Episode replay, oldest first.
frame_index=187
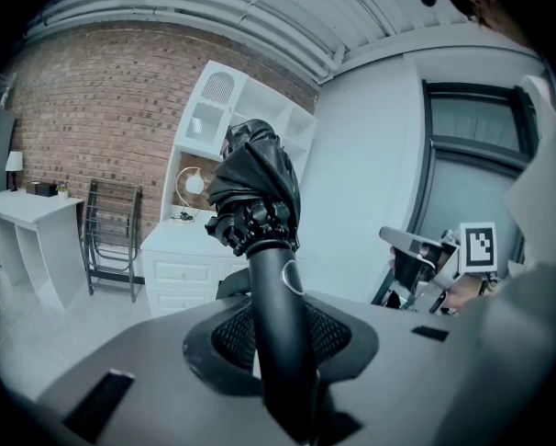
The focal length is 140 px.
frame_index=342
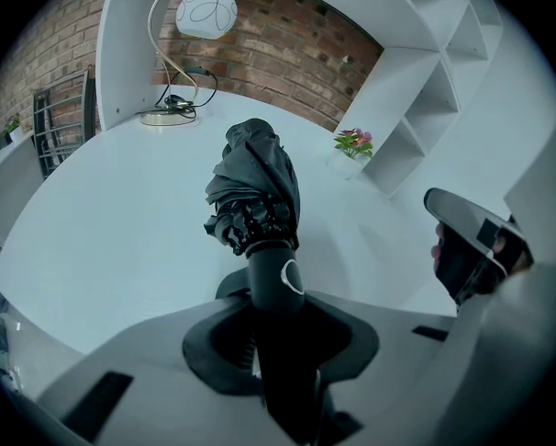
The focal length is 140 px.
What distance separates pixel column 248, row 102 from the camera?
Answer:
About 39.7 centimeters.
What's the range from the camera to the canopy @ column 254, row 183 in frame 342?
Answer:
About 9.8 centimeters.
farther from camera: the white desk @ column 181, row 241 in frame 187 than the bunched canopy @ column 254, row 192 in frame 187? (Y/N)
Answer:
Y.
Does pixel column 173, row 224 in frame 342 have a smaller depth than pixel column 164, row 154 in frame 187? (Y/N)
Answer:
Y.
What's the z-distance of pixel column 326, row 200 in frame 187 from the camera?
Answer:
About 116.0 centimeters.
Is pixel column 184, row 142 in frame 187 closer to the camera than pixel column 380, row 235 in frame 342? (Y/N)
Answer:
N.
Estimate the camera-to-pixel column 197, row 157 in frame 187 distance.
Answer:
About 103.0 centimeters.
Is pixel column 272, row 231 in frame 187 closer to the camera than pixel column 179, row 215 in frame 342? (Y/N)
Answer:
Y.
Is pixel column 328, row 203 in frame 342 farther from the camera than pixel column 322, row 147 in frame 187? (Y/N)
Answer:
N.
